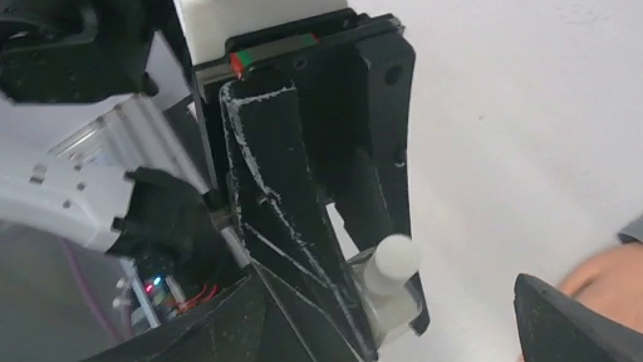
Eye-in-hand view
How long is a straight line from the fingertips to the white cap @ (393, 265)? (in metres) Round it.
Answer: 0.02
